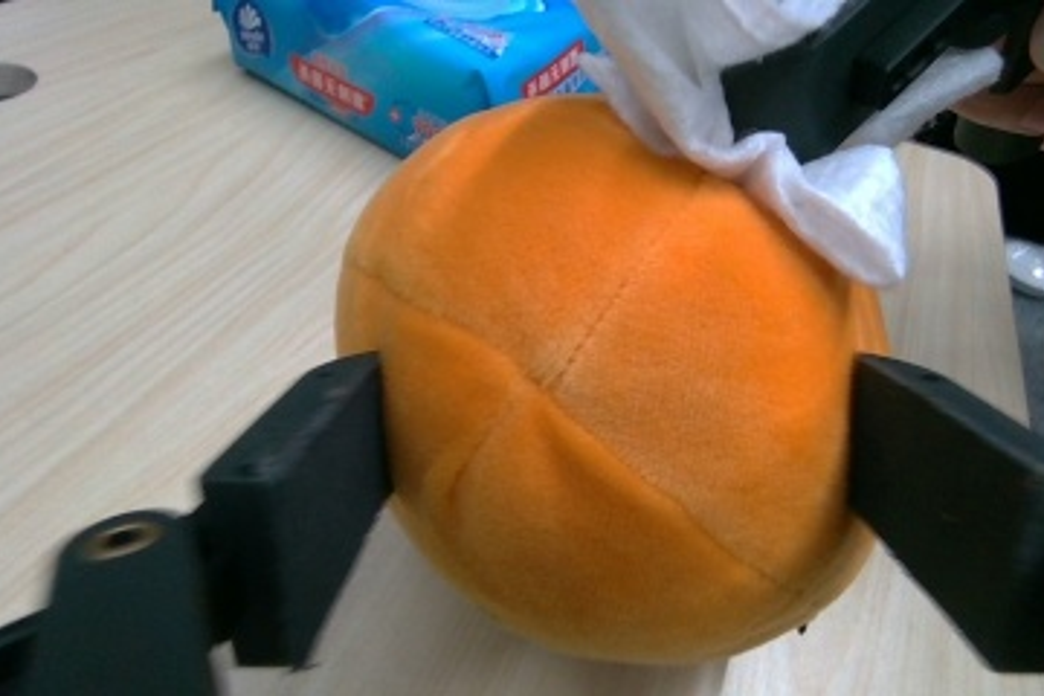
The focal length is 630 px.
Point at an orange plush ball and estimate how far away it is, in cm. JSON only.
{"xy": [616, 334], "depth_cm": 7.7}
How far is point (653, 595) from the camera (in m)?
0.079
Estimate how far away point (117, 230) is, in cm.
25.9
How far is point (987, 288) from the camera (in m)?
0.298
